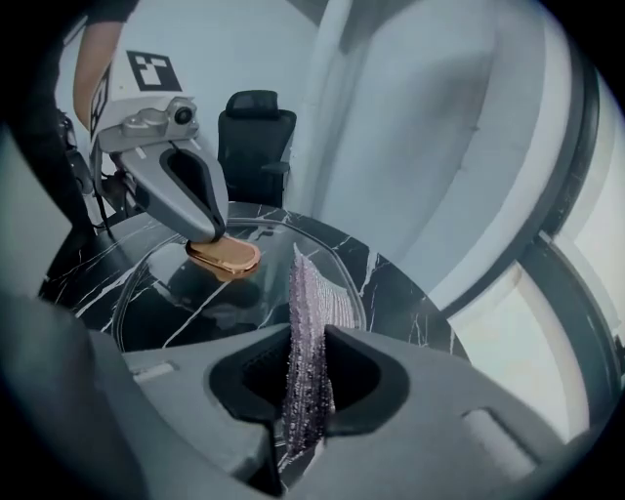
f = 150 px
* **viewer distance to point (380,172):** 381 mm.
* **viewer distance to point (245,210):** 304 mm.
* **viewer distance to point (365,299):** 193 mm.
